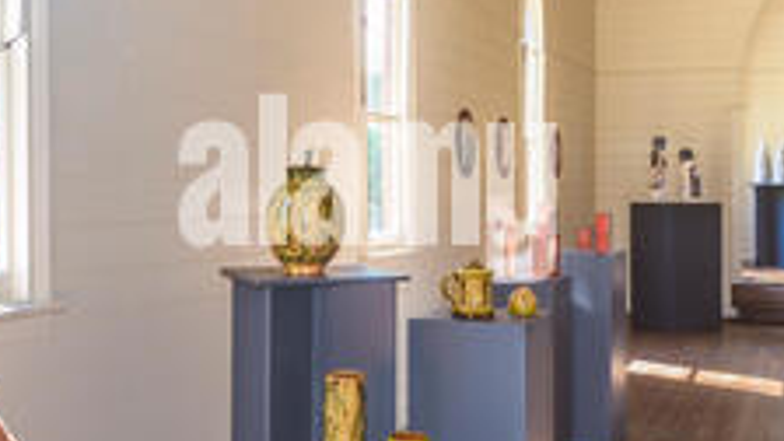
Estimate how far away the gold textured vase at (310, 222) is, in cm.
332.4
